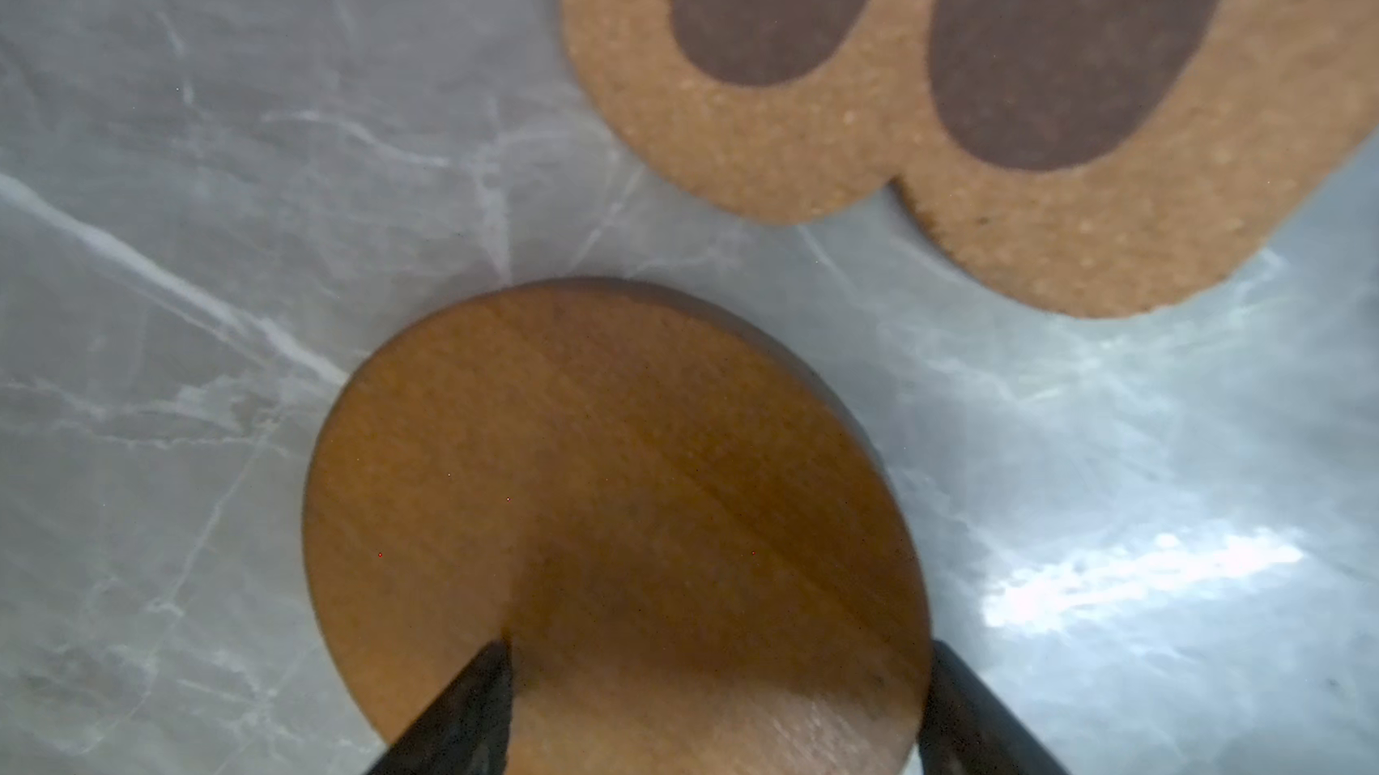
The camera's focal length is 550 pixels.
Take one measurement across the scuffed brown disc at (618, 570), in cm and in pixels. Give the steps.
Physical span: about 10.4 cm
Edge pixels: (309, 578), (917, 564)
Span in the image = sqrt((917 - 309)^2 + (578 - 564)^2) = 608 px
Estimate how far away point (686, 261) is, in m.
0.085
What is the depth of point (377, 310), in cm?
9.6
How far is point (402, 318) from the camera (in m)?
0.096
